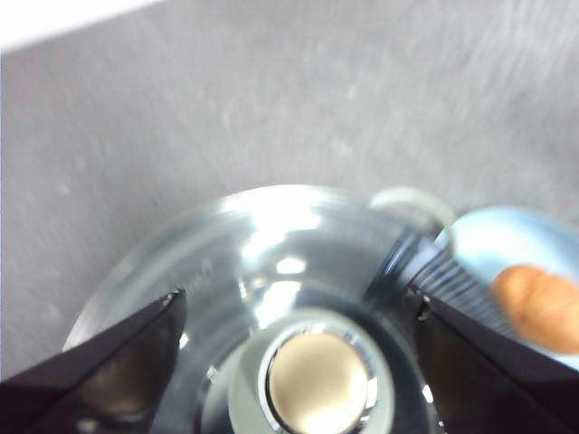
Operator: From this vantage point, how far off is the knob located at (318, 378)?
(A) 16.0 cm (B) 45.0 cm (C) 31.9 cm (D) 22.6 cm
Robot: (A) 16.0 cm
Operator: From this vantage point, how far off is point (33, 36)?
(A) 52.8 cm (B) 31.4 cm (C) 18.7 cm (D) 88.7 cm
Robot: (A) 52.8 cm
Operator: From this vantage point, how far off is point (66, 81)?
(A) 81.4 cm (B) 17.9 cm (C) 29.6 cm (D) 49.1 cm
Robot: (D) 49.1 cm
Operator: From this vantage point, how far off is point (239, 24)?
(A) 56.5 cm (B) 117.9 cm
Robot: (A) 56.5 cm
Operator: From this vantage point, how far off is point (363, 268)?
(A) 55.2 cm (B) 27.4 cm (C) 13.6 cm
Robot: (B) 27.4 cm
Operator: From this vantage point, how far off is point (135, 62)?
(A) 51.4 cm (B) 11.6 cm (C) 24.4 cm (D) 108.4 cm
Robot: (A) 51.4 cm
